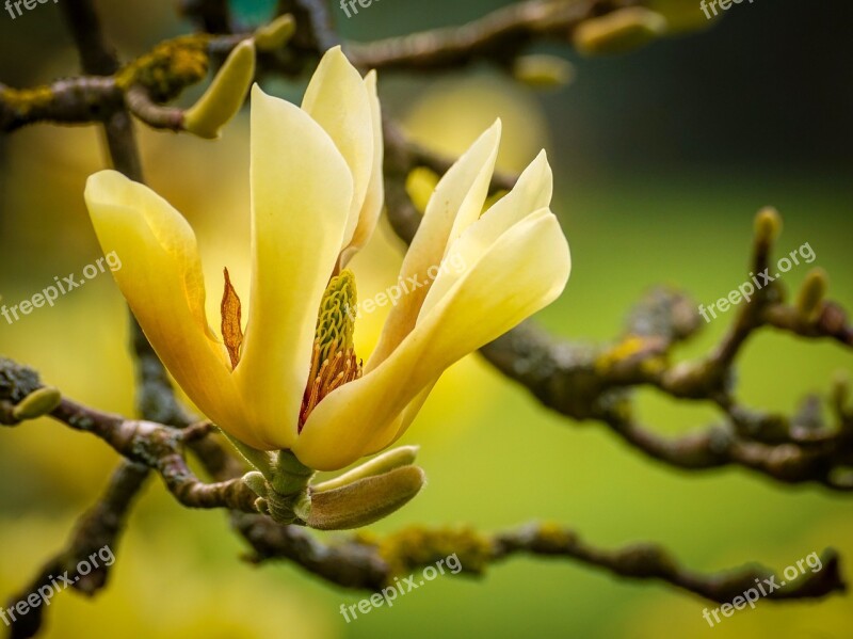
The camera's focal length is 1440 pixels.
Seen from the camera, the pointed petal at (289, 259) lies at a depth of 10.1 in.
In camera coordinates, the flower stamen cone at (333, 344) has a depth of 11.0 in.
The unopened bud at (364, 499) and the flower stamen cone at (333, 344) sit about 1.2 in from each other.
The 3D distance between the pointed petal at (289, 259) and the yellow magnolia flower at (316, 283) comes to 0.3 in.
